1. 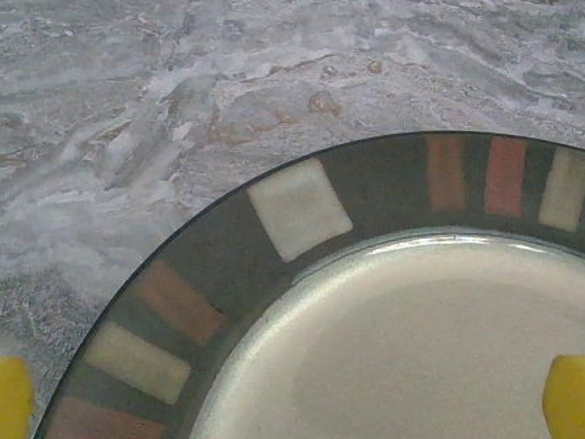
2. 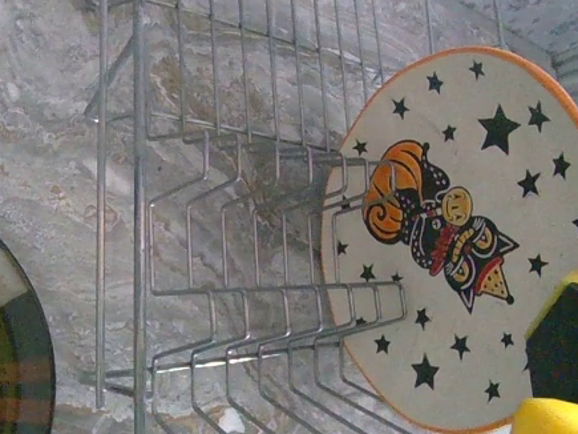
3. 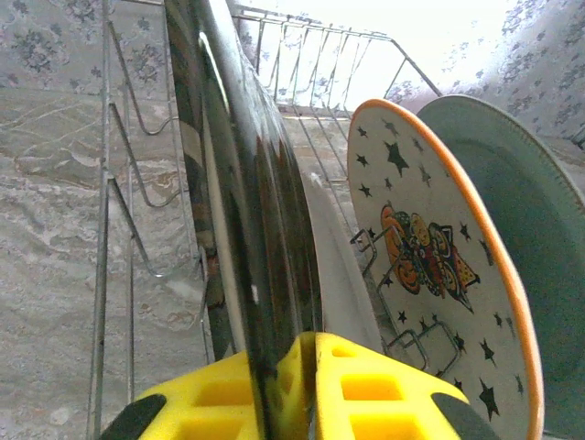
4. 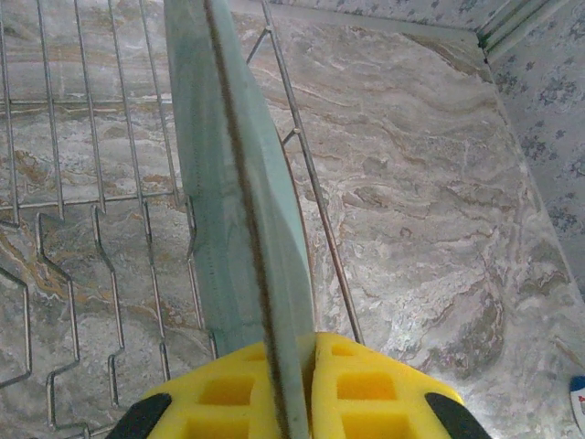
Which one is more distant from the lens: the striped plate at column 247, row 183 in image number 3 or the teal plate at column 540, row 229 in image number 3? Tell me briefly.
The teal plate.

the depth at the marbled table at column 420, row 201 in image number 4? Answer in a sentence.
I'd estimate 39.3 centimetres.

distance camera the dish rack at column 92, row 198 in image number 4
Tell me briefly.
27.3 centimetres, roughly.

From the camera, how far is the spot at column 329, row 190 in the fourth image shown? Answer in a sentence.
I'd estimate 35.4 centimetres.

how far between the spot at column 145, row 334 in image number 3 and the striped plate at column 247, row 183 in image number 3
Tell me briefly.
Roughly 25.5 centimetres.

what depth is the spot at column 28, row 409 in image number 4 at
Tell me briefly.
About 22.3 centimetres from the camera.

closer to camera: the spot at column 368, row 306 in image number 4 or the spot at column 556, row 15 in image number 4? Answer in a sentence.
The spot at column 368, row 306 in image number 4 is nearer.

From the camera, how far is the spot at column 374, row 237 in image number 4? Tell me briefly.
Close to 35.6 centimetres.

